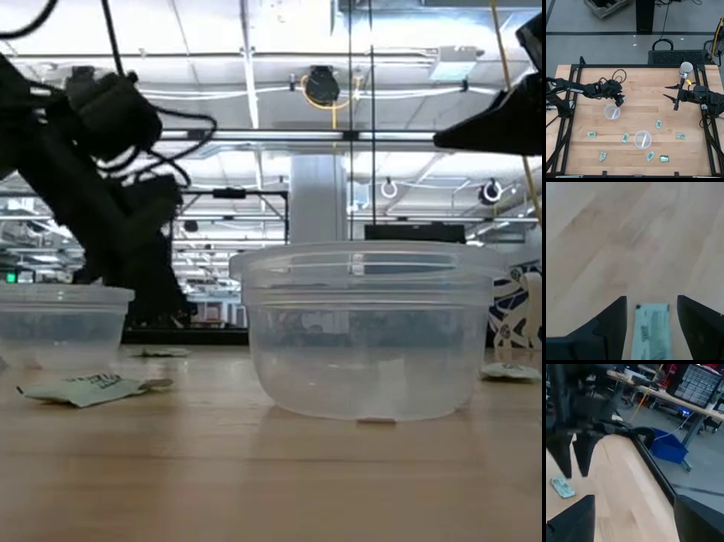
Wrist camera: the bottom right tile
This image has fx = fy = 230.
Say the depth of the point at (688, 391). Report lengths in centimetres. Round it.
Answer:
272 centimetres
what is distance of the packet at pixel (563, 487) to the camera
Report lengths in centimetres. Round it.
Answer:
41 centimetres
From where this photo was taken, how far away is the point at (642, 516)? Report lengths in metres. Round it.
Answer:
0.44 metres
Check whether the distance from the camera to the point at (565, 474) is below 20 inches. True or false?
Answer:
true
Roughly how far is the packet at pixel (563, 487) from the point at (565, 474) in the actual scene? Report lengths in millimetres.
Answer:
49 millimetres
